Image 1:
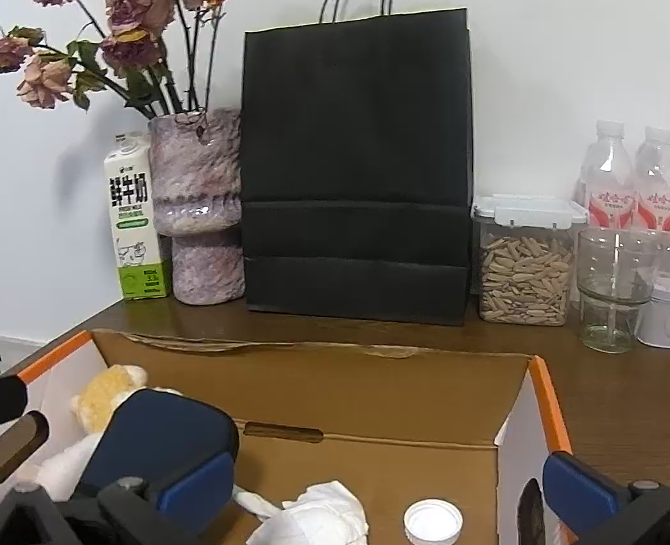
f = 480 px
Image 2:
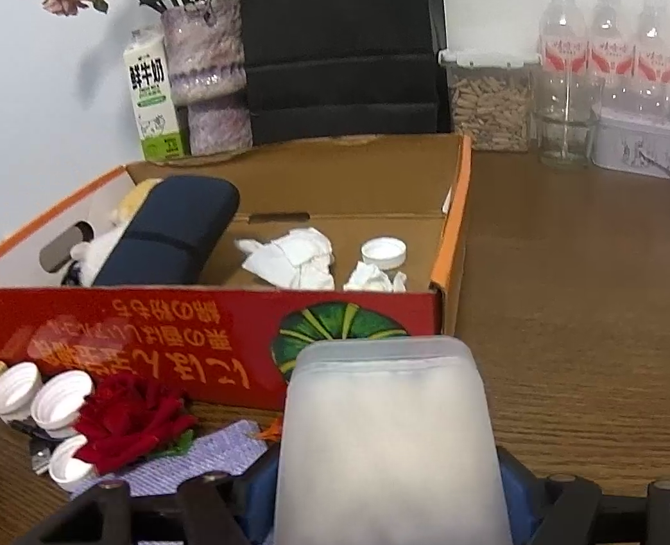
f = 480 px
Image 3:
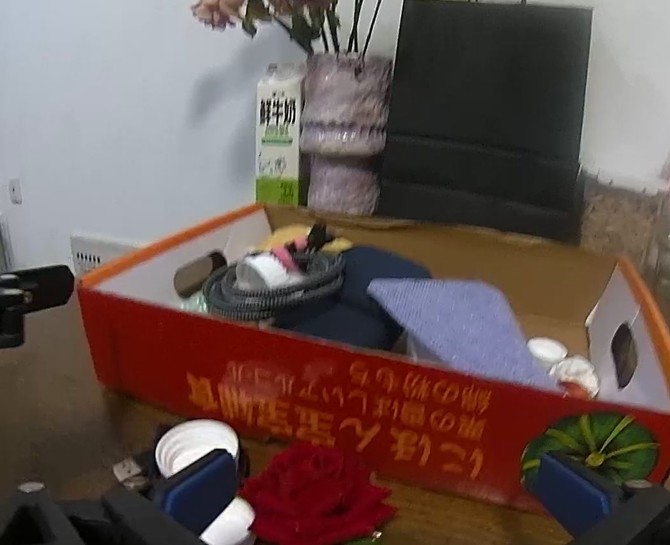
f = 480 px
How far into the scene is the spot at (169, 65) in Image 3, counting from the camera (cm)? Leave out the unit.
92.3
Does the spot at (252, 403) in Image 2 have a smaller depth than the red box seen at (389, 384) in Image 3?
no
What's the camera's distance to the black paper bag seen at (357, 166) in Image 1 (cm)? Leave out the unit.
49.1
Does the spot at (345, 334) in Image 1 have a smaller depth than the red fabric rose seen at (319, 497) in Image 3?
no
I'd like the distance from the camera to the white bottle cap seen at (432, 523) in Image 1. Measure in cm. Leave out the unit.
21.6
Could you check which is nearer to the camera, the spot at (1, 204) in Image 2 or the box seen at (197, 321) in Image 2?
box seen at (197, 321) in Image 2
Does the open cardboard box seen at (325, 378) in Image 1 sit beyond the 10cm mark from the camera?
yes
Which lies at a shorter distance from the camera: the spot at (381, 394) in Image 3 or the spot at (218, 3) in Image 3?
spot at (381, 394) in Image 3
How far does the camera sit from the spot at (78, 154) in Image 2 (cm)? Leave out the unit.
93.3
